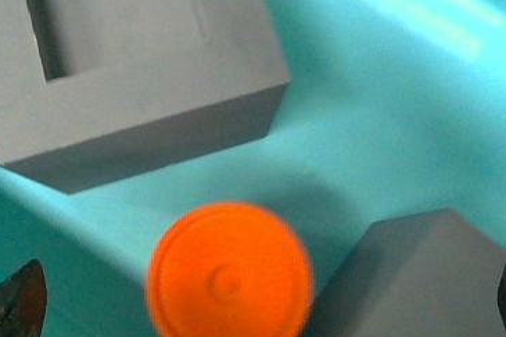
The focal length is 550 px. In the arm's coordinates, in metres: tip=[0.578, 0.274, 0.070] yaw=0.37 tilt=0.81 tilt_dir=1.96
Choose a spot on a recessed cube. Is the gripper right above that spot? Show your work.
Recessed cube: pixel (126, 54)
Going straight down, the gripper lands at: (246, 286)
Error right in the image ≈ -0.037 m
Error up in the image ≈ 0.069 m
Image right, in the arm's axes = (cos(yaw), sin(yaw)) = (cos(0.37), sin(0.37)) = (0.932, 0.362)
Image up, in the arm's axes = (-sin(yaw), cos(yaw)) = (-0.362, 0.932)
Move = error right × image right + error up × image up = -0.037 × (0.932, 0.362) + 0.069 × (-0.362, 0.932) = (-0.059, 0.051) m
Goal = tip + move = (0.578, 0.274) + (-0.059, 0.051) = (0.519, 0.325) m
Distance to move = √((-0.059)² + 0.051²) = 0.078 m
Lined up (within 0.02 m)? 0.078 ≥ 0.02, so no
